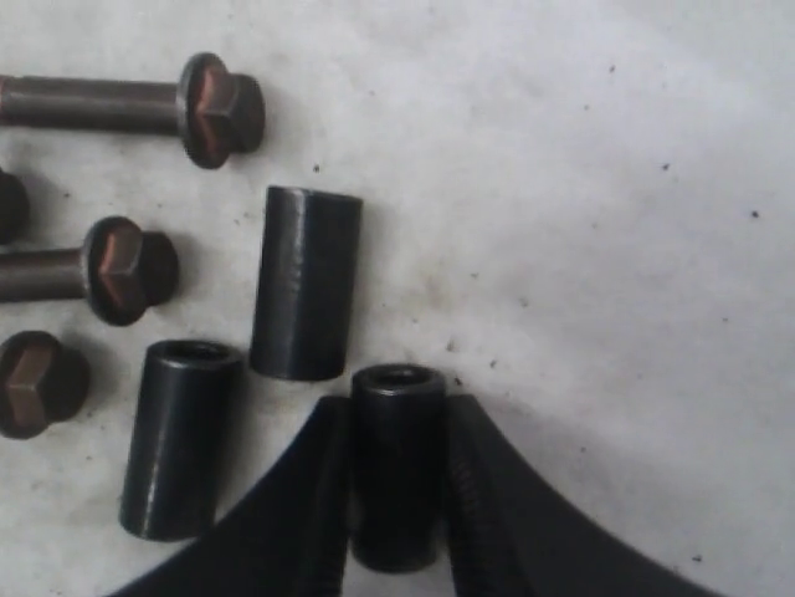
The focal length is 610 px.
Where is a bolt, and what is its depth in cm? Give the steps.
Position in the image: (122, 270)
Edges: (27, 252), (177, 283)
Size in pixels = √((177 − 27)² + (283 − 252)²) = 153 px
Physical size ≈ 2.9 cm
Distance from the camera = focal length × physical size / size in pixels = 610 × 2.9 / 153 = 11.6 cm
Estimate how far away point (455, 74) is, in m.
0.117
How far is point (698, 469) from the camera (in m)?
0.121
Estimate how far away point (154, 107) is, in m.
0.110
